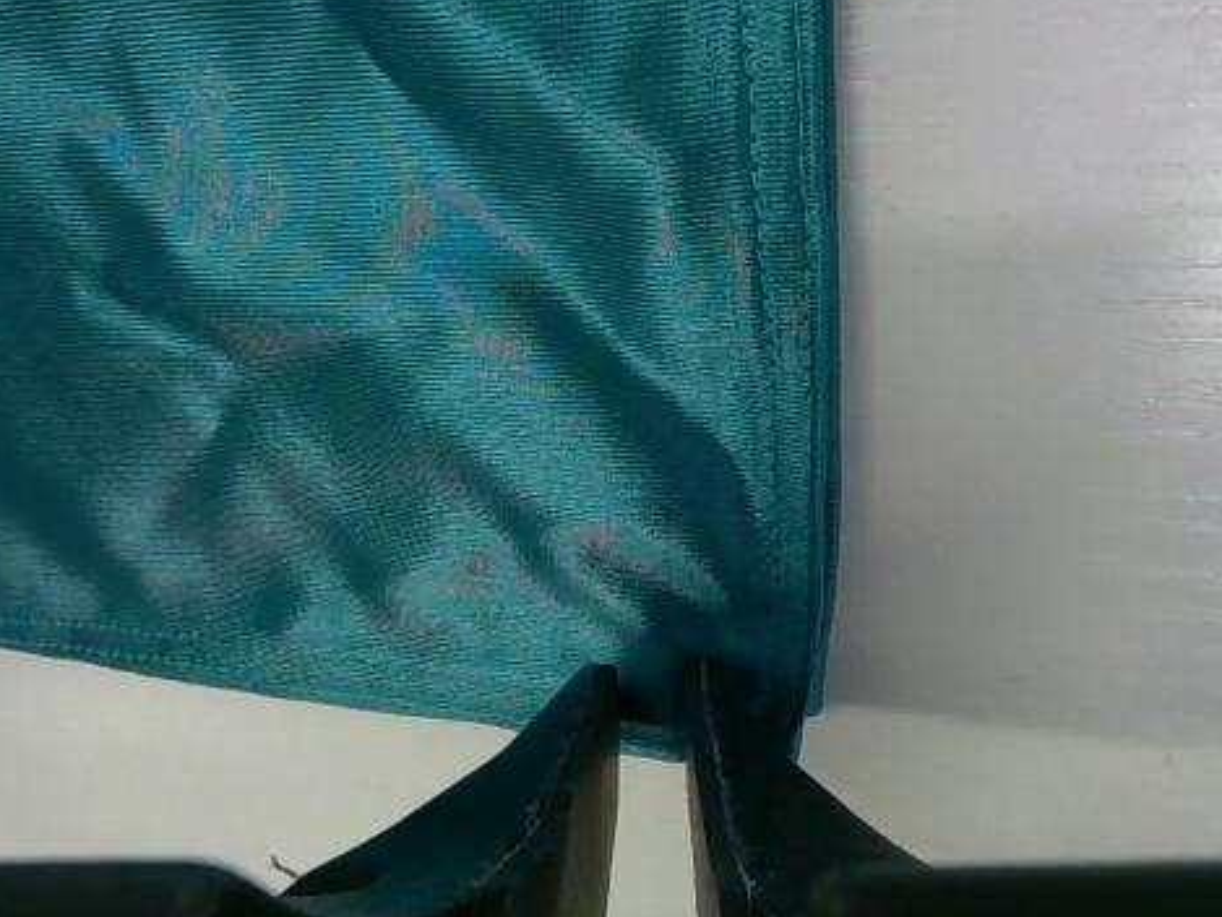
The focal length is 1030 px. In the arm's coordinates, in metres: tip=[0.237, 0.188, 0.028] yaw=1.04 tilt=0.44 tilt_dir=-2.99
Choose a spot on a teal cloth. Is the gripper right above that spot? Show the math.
Teal cloth: pixel (345, 285)
Going straight down, the gripper lands at: (660, 668)
Offset right in the image: about -0.040 m
Offset up in the image: about 0.055 m
Image right, in the arm's axes = (cos(yaw), sin(yaw)) = (cos(1.04), sin(1.04)) = (0.506, 0.862)
Image up, in the arm's axes = (-sin(yaw), cos(yaw)) = (-0.862, 0.506)
Move = offset right * image right + offset up * image up = -0.040 * (0.506, 0.862) + 0.055 * (-0.862, 0.506) = (-0.068, -0.007) m
Target = tip + move = (0.237, 0.188) + (-0.068, -0.007) = (0.169, 0.181) m
Distance to move = sqrt((-0.068)^2 + (-0.007)^2) = 0.068 m
Lined up (within 0.02 m)? 0.068 >= 0.02, so no
